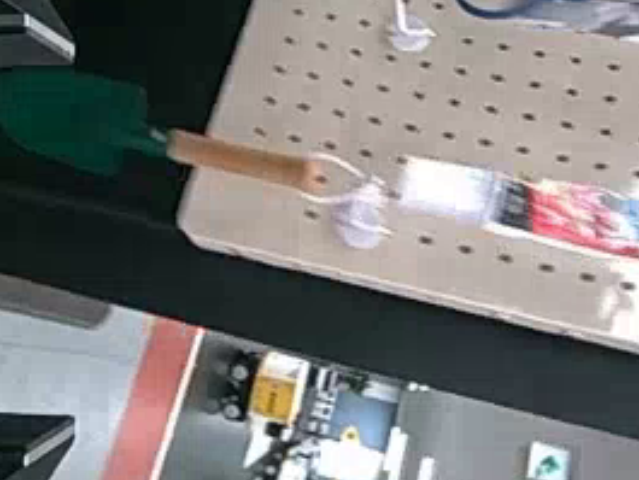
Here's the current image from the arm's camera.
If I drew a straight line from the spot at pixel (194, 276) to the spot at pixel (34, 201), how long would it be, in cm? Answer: 16.6 cm
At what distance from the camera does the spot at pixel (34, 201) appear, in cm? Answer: 46.0 cm
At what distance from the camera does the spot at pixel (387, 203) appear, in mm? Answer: 404 mm
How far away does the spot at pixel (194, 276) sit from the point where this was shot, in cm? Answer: 42.8 cm
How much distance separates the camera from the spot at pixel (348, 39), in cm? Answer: 45.9 cm
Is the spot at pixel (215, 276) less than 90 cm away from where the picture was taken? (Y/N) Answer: Y
